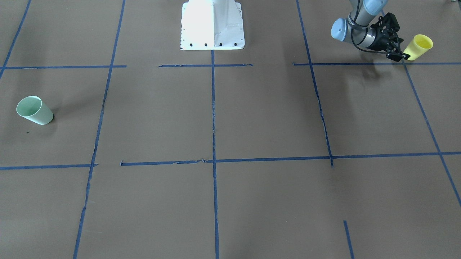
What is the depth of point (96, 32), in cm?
103.5
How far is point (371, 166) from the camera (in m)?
0.849
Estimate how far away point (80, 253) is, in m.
0.708
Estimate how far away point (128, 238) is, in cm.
72.6
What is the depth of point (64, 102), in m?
0.896
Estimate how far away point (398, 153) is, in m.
0.877
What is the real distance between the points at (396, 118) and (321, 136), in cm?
31.0
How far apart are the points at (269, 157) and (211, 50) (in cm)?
50.4
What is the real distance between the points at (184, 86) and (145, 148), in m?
0.278
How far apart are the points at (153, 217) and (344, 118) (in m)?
0.745
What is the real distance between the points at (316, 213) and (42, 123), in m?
0.958
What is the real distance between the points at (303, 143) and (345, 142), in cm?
15.0
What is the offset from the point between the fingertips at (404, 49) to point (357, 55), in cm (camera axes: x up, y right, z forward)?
-1.1, -16.2, 5.3
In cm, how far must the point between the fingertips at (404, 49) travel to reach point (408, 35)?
17.1
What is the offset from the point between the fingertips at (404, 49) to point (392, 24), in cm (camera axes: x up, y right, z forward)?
4.4, -13.2, -12.7
